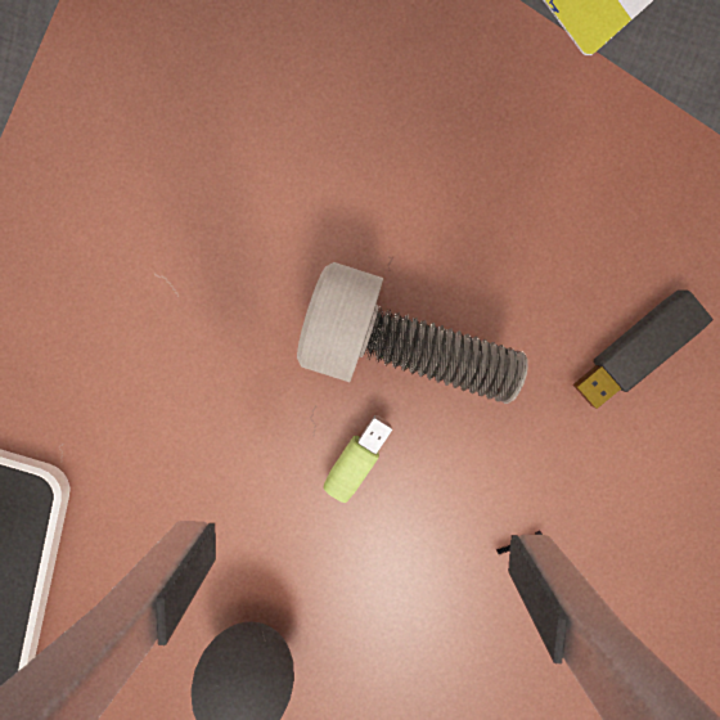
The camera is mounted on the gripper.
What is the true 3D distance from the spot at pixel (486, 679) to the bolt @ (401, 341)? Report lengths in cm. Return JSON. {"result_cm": 16.4}
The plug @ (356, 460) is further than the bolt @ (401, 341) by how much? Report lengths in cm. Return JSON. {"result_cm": 2.4}
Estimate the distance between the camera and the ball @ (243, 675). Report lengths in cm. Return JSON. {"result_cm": 15.5}
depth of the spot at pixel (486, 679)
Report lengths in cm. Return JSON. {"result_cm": 19.0}
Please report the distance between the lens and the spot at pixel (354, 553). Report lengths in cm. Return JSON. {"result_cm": 18.2}
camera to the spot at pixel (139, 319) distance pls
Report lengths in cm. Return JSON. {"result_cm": 16.9}
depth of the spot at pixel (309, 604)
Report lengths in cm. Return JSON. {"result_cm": 18.6}
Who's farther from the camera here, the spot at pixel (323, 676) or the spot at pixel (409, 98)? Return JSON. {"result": "spot at pixel (323, 676)"}
